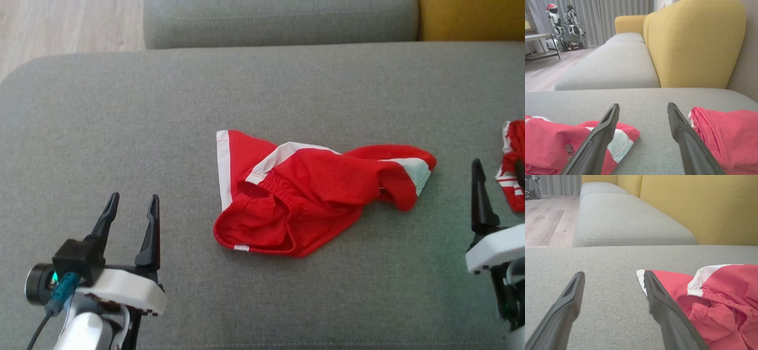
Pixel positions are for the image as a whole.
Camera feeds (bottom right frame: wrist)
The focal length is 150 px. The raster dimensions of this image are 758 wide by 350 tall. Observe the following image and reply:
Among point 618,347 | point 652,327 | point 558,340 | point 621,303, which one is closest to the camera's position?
point 558,340

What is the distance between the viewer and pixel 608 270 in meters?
0.33

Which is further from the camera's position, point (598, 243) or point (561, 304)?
point (598, 243)

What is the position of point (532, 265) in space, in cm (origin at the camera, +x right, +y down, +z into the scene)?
(-25.6, 0.7, 31.2)

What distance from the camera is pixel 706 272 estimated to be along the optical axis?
0.907ft

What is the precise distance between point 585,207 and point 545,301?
850 millimetres

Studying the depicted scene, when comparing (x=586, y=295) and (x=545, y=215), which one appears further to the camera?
(x=545, y=215)

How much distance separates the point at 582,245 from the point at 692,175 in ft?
2.22

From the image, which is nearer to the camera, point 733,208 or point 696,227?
point 733,208

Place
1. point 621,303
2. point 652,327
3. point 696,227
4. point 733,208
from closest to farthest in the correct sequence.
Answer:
point 652,327, point 621,303, point 733,208, point 696,227

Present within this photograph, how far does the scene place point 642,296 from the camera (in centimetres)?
27.5

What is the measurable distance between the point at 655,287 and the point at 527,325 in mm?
213

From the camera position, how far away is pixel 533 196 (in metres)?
2.50

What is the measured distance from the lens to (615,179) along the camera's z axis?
2.55 m

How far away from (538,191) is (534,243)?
2221 millimetres

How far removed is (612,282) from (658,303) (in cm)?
22.3

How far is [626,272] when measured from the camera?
0.33m

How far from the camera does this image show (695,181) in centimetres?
80.7

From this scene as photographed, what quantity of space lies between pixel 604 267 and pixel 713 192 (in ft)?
2.04

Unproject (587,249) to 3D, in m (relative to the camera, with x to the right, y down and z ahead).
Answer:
(-0.159, -0.038, 0.421)

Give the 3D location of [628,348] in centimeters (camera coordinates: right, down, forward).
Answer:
(-1.6, 11.4, 19.5)

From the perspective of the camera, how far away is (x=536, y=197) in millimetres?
2539

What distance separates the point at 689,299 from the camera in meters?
0.23
